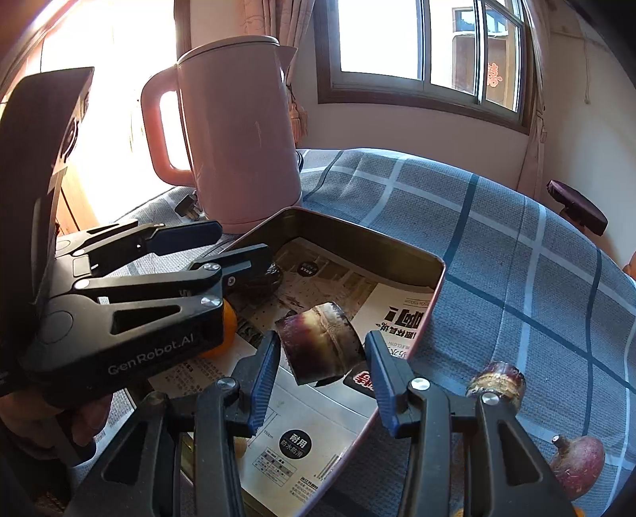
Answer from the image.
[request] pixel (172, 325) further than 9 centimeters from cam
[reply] no
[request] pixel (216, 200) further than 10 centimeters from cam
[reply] yes
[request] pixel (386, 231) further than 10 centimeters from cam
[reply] yes
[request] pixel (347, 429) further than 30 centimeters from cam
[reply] no
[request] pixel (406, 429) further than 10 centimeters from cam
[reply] no
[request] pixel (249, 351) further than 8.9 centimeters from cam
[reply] yes
